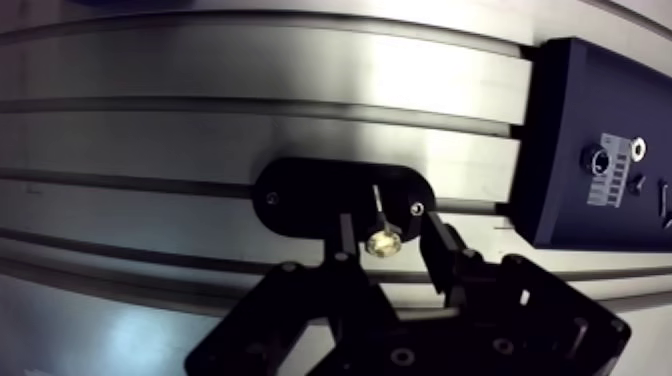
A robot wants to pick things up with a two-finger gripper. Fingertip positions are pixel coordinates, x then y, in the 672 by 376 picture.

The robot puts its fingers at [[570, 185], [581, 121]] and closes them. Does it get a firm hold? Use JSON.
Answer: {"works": false, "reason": "slips"}

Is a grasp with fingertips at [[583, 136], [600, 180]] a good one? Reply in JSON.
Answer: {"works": true}

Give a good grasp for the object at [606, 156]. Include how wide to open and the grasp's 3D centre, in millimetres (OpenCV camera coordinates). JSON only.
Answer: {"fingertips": [[583, 189], [599, 128]], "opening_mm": 42, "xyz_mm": [178, -22, 206]}

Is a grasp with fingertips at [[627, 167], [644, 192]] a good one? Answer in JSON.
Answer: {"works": true}

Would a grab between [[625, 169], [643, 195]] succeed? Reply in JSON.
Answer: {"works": true}

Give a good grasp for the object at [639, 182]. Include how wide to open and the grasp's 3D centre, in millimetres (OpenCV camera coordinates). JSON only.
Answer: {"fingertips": [[627, 170], [643, 192]], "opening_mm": 30, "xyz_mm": [230, -7, 211]}

